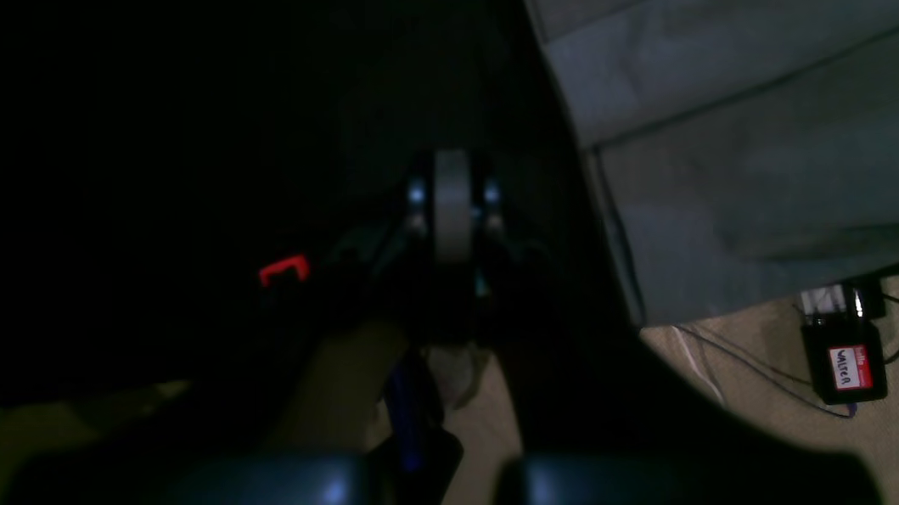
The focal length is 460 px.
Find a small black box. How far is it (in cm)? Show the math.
Position in the image: (842, 356)
Edges: (839, 318), (851, 403)
Span in pixels = sqrt((851 - 839)**2 + (403 - 318)**2) = 86 px
Real span ~ 13.4 cm
Distance from the camera = focal length * real span / span in pixels = 460 * 13.4 / 86 = 71.7 cm
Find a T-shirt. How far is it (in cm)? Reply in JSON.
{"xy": [752, 89], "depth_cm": 17.6}
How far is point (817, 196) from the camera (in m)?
0.163
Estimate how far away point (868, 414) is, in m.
0.800
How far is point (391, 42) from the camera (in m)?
0.227
